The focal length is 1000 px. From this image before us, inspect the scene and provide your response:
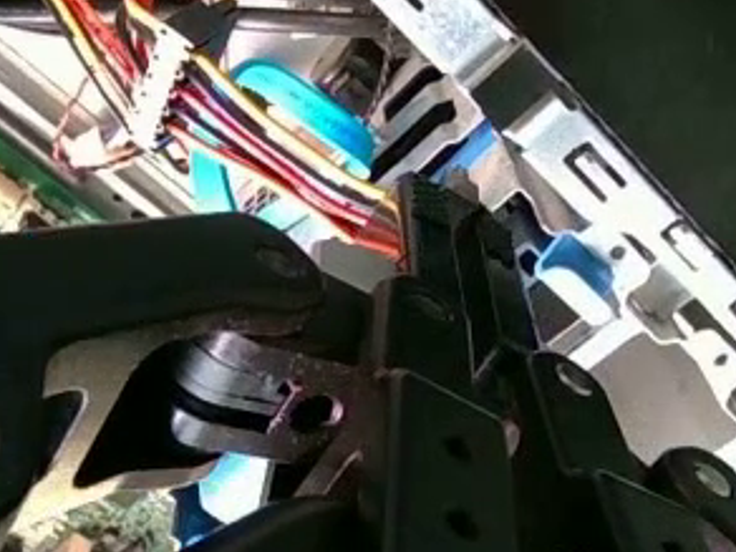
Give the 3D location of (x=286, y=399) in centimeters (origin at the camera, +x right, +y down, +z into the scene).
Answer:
(-0.9, 1.4, 11.3)

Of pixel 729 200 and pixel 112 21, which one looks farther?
pixel 112 21

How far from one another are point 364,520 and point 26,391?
30 millimetres

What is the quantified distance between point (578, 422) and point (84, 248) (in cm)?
6.1

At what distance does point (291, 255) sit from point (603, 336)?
106 millimetres

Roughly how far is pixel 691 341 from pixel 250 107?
103 mm

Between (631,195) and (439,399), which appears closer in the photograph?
(439,399)

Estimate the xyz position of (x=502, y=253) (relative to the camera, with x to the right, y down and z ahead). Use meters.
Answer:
(0.021, -0.003, 0.155)

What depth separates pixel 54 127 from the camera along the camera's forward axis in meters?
0.329

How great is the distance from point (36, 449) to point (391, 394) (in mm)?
35

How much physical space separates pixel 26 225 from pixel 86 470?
0.780 ft

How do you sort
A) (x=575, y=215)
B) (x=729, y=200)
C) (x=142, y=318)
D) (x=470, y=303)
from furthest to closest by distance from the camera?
(x=575, y=215) → (x=729, y=200) → (x=470, y=303) → (x=142, y=318)

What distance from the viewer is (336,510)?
0.287 feet

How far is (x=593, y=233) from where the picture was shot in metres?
0.188

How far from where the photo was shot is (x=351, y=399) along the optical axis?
115 mm

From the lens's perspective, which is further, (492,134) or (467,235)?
(492,134)

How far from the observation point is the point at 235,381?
0.110m

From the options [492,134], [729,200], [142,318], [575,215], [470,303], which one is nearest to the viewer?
[142,318]

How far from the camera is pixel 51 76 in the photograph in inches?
12.73

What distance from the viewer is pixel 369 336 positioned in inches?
4.60

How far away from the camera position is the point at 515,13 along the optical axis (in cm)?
15.1

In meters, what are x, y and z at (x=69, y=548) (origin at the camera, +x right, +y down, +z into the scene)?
(-0.122, 0.112, 0.404)

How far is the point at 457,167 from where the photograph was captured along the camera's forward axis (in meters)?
0.226
